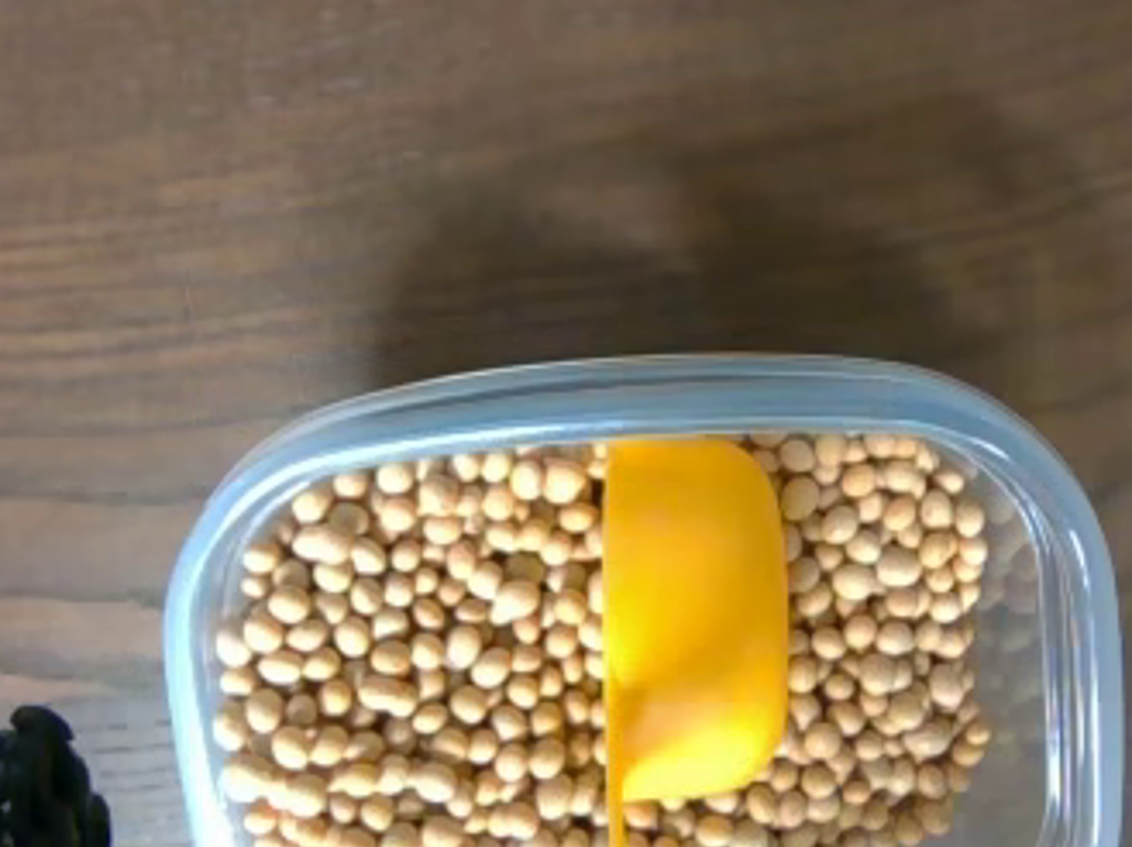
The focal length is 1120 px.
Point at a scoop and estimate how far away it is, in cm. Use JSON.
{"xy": [696, 631], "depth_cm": 19.5}
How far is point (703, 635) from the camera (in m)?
0.20
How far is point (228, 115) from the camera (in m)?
0.25
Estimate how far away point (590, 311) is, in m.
0.25
